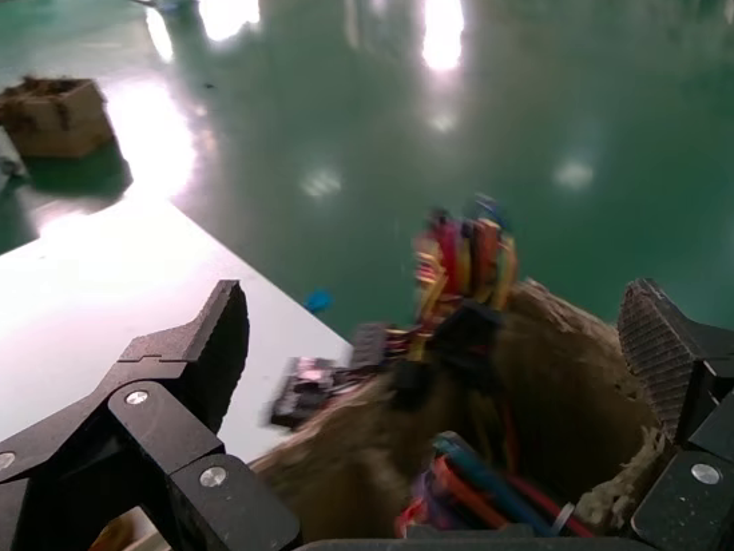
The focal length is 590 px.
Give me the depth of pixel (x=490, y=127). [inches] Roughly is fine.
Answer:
98 in
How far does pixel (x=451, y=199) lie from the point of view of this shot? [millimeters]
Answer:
2092 mm
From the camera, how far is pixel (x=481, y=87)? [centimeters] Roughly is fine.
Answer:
281 cm
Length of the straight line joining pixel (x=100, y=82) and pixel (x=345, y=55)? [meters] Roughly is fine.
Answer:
1.42 m
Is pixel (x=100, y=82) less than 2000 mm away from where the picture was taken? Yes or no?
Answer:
no
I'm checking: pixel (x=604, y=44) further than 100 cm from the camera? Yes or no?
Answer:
yes
